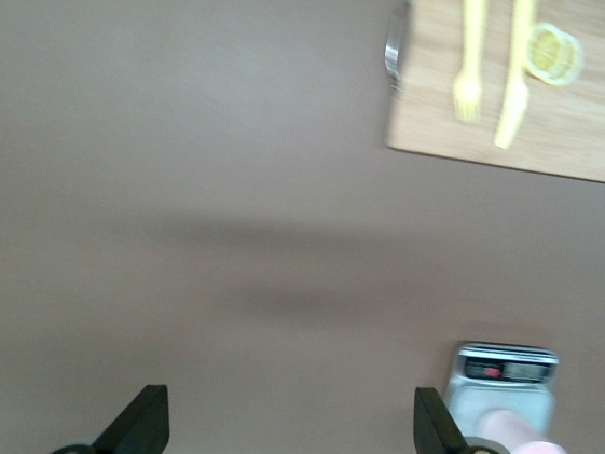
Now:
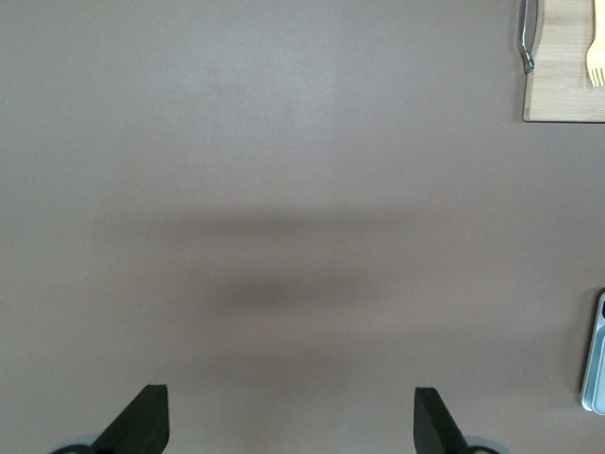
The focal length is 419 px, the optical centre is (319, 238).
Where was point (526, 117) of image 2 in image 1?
[390, 143]
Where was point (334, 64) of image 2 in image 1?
[171, 53]
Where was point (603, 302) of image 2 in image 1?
[461, 356]
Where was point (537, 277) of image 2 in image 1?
[393, 322]
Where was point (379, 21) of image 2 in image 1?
[226, 12]
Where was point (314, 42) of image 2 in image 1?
[148, 24]
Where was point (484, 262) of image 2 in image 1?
[334, 299]
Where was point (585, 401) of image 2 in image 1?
out of view
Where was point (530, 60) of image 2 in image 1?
[395, 82]
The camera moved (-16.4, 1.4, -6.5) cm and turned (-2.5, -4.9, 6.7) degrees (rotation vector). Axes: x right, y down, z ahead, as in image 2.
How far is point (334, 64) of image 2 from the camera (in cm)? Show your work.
In image 1: (171, 53)
Lens distortion: small
With the camera's turn undone = (171, 53) rotated by (2.5, 4.9, -6.7) degrees = (187, 53)
Shift in x = 187 − 334 = -147 px
Pixels from centre = 187 − 319 = -132 px
Depth = (focal length × move right − pixels from centre × move ahead) ÷ shift = (419 × (-16.4) − (-132) × (-6.5)) ÷ (-147) = (-6871.6 − 858) ÷ (-147) = -7729.6 ÷ (-147) = 52.6 cm
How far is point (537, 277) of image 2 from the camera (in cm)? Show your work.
In image 1: (393, 322)
Lens distortion: small
With the camera's turn undone = (393, 322) rotated by (2.5, 4.9, -6.7) degrees = (438, 293)
Shift in x = 438 − 537 = -99 px
Pixels from centre = 438 − 319 = 119 px
Depth = (focal length × move right − pixels from centre × move ahead) ÷ shift = (419 × (-16.4) − 119 × (-6.5)) ÷ (-99) = (-6871.6 − (-773.5)) ÷ (-99) = -6098.1 ÷ (-99) = 61.6 cm
